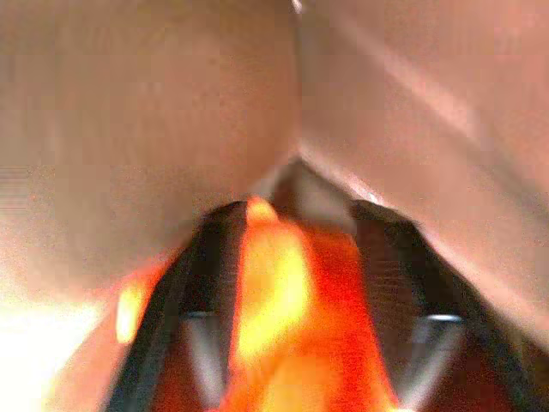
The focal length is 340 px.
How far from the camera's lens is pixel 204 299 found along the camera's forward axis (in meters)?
0.07

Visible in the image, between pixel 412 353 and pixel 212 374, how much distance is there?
4.1 cm

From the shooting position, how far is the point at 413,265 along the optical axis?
69 mm

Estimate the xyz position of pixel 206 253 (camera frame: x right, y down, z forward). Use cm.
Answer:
(-1.4, 1.0, 7.3)

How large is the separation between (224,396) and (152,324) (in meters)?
0.03

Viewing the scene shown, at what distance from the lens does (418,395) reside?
0.07 meters

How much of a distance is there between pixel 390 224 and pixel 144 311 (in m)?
0.06

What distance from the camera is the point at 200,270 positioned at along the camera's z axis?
69mm

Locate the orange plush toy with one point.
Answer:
[283,343]

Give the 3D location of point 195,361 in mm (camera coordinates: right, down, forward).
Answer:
(-15, 30, 65)

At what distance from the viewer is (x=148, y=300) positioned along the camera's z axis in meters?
0.06

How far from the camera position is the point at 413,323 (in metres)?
0.06

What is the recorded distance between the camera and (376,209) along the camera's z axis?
87 millimetres

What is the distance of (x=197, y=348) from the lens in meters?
0.07
